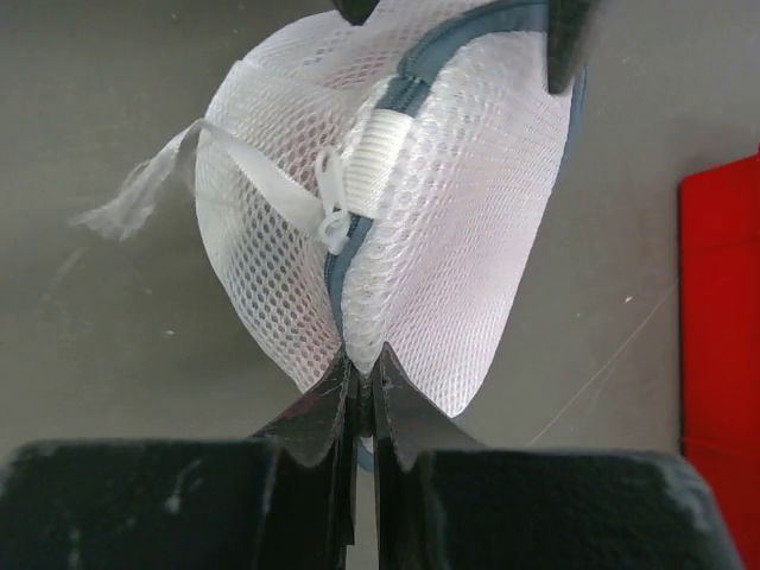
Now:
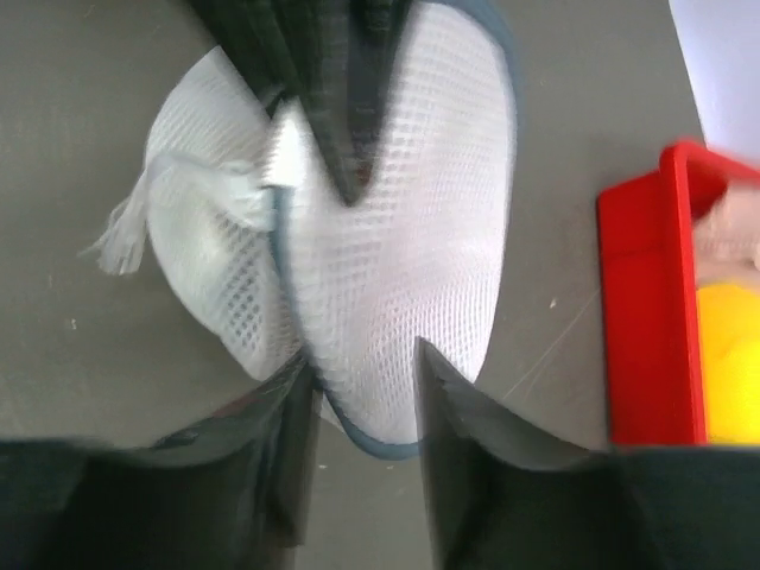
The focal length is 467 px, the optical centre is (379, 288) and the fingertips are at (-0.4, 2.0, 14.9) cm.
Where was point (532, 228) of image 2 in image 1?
[610, 220]
